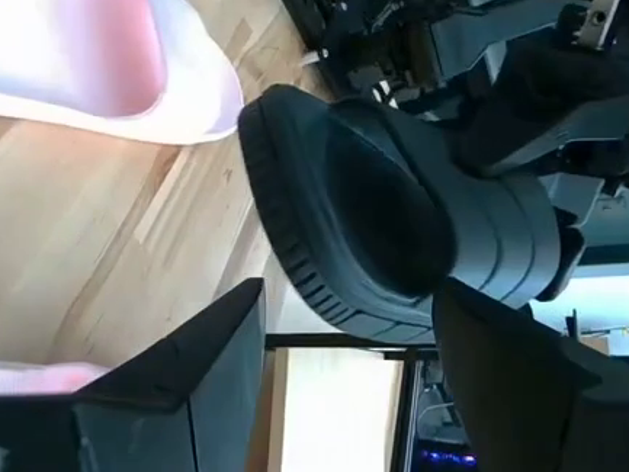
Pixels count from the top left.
1. Swiping the pink slide seen at (22, 35) away from the gripper: left or right, from the camera's view? Answer in JSON.
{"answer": "left"}
2. If a portrait-mode effect kept the foreground crisp and blurred the background, which of the black slide seen at (384, 222) or the pink slide seen at (22, 35) would end up sharper? Answer in JSON.
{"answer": "the black slide"}
3. Is the claim 'the black slide seen at (384, 222) is nearer the camera than the pink slide seen at (22, 35)' true? Answer in JSON.
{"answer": "yes"}
4. Were the pink slide seen at (22, 35) moved across to the gripper's other side, would it appear left of the gripper in the image? Answer in JSON.
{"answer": "no"}
